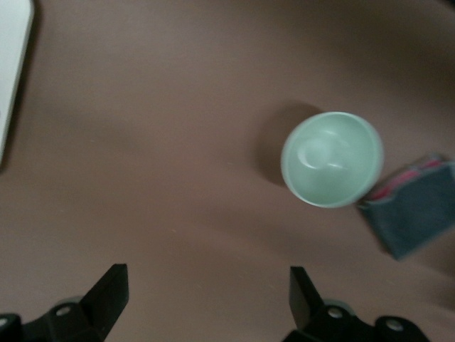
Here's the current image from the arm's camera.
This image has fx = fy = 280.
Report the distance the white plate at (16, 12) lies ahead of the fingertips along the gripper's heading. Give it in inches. ~7.8 inches
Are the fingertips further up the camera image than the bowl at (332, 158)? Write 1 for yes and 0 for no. 0
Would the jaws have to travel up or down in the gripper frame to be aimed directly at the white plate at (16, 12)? up
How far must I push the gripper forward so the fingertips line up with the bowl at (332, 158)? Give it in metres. ~0.216 metres
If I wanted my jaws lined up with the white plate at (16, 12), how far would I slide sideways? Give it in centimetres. 24.5 centimetres to the left
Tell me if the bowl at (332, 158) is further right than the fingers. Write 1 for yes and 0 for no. 1
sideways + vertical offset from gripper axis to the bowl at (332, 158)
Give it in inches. 6.0 inches to the right / 2.1 inches up
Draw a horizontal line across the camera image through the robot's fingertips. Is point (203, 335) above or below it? below
